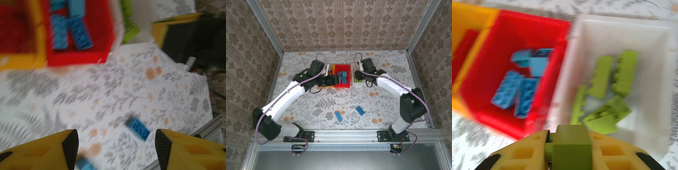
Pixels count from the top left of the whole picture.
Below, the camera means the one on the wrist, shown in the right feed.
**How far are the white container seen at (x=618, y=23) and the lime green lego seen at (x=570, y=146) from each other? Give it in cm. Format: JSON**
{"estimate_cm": 16.2}

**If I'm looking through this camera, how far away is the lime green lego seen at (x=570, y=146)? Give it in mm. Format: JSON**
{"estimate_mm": 59}

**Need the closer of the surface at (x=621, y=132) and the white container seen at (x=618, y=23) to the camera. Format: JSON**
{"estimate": "white container seen at (x=618, y=23)"}

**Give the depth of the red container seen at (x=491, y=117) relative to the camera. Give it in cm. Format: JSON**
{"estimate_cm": 20.6}

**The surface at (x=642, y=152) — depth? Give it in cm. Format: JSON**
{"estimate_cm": 6.1}

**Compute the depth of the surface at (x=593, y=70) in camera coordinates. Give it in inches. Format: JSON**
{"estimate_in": 9.4}

